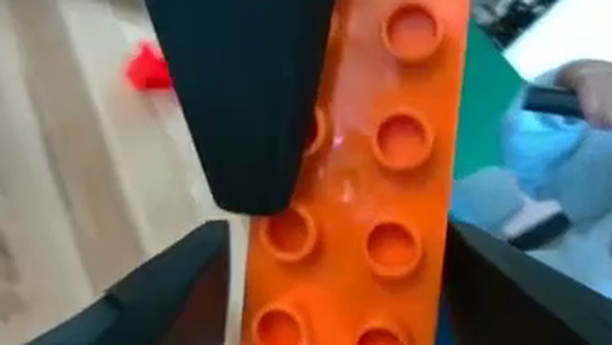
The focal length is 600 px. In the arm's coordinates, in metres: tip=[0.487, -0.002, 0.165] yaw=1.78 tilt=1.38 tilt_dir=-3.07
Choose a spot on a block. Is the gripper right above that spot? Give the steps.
Block: at (363, 197)
Spot straight below the gripper: below the image
Gap right in the image: about -0.009 m
Gap up in the image: about -0.006 m (as if seen from straight overhead; perspective puts the point's pixel above the landing spot)
Image right, in the arm's axes = (cos(yaw), sin(yaw)) = (cos(1.78), sin(1.78)) = (-0.208, 0.978)
Image up, in the arm's axes = (-sin(yaw), cos(yaw)) = (-0.978, -0.208)
Move = gap right * image right + gap up * image up = -0.009 * (-0.208, 0.978) + (-0.006) * (-0.978, -0.208) = (0.008, -0.008) m
New position = tip + move = (0.487, -0.002) + (0.008, -0.008) = (0.495, -0.010) m
Distance to move = sqrt(0.008^2 + (-0.008)^2) = 0.011 m
Lined up (within 0.02 m)? 0.011 < 0.02, so yes
